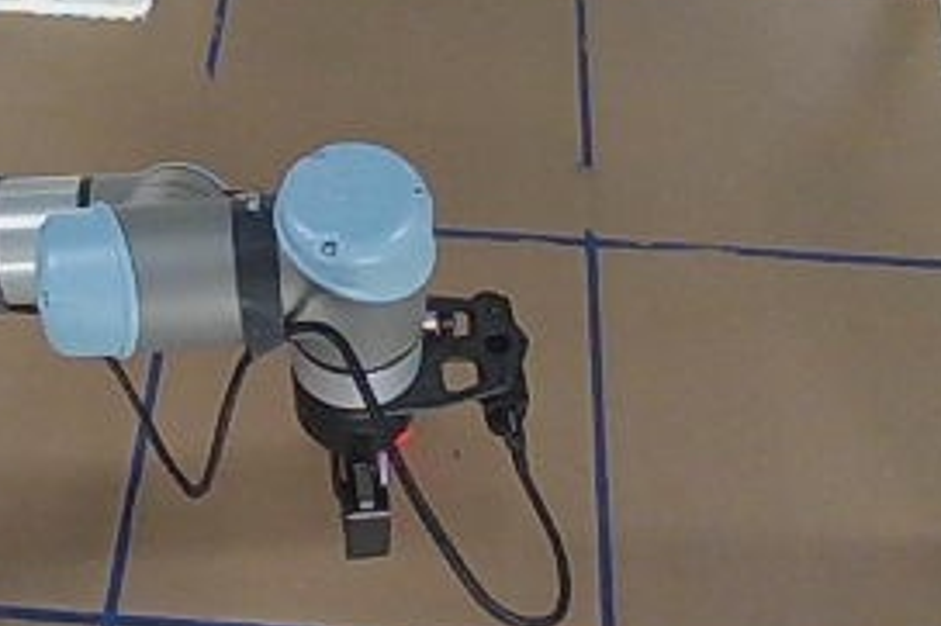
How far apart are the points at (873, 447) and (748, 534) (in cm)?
14.6
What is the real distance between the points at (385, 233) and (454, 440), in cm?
55.4
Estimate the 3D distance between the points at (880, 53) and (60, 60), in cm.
89.0
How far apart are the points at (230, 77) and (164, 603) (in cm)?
57.6
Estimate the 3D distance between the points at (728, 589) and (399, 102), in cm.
59.1
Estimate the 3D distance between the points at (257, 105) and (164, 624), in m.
0.557
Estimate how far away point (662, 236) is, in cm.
124.3
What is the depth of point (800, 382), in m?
1.152
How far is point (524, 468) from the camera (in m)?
1.104
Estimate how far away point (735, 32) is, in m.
1.403
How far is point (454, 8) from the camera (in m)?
1.425
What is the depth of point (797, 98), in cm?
135.1
